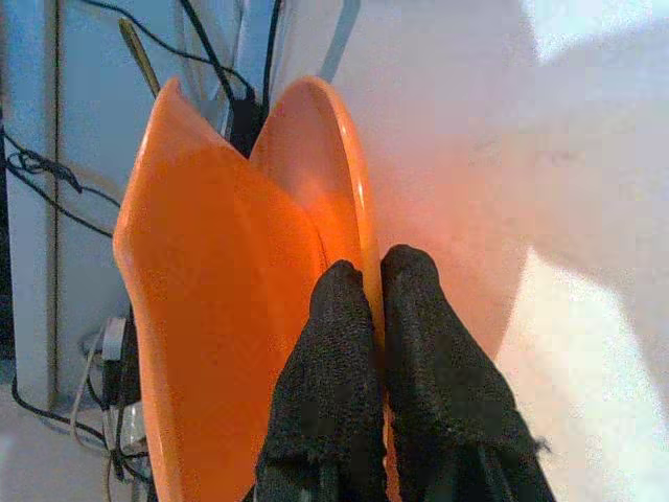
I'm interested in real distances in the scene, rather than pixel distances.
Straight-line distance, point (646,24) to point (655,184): 0.034 m.
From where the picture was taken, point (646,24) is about 0.086 m away.
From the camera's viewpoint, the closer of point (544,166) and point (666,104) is point (666,104).
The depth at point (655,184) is 0.083 m.
